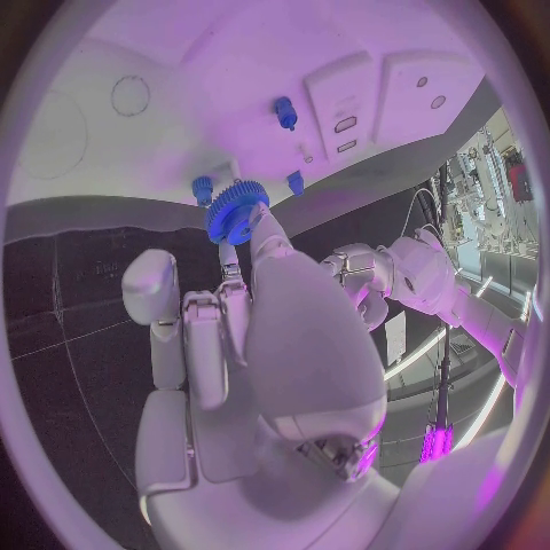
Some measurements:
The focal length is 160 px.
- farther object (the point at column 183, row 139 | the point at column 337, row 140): The point at column 337, row 140.
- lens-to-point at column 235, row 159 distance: 14 centimeters.
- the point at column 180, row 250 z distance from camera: 66 centimeters.
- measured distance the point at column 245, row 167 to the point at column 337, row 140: 11 centimeters.
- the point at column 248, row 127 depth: 11 centimeters.
